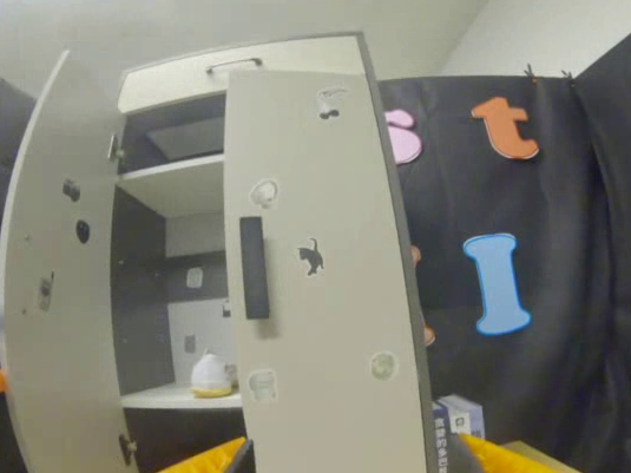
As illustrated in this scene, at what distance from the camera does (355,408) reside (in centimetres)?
46.0

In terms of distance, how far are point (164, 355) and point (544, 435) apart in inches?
43.29

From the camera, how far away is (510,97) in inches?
46.48

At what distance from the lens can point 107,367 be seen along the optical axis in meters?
0.54

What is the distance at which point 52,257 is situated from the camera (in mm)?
471

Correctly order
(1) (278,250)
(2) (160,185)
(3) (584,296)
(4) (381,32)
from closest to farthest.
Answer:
(1) (278,250)
(2) (160,185)
(3) (584,296)
(4) (381,32)

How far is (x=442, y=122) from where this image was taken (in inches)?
46.47

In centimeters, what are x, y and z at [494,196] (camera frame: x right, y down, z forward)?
(53.8, -15.2, 105.4)

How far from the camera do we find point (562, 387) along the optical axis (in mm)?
860

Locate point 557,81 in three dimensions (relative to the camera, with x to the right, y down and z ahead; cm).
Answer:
(92.2, -74.0, 116.5)

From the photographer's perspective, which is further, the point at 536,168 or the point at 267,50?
the point at 536,168

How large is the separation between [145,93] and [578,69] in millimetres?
1543

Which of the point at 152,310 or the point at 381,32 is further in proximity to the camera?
the point at 381,32

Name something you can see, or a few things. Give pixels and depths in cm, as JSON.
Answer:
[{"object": "small box", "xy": [457, 419], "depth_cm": 52.5}]

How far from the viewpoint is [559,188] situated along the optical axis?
102.1 cm

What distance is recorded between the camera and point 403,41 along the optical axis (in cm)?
250.1

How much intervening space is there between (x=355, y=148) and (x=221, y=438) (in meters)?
0.73

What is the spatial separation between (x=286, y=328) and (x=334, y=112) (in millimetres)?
409
